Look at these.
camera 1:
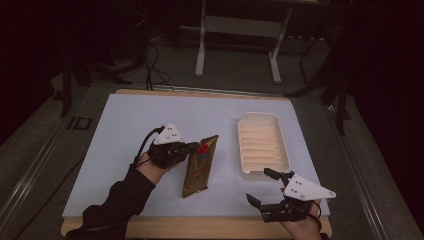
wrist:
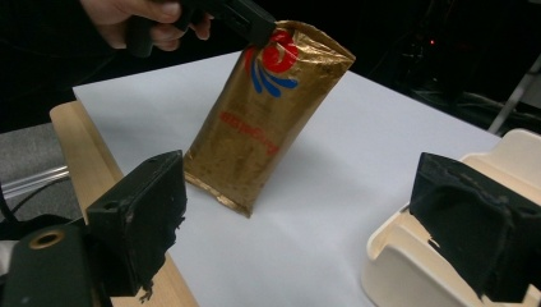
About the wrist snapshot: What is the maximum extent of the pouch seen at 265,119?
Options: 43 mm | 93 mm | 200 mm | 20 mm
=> 200 mm
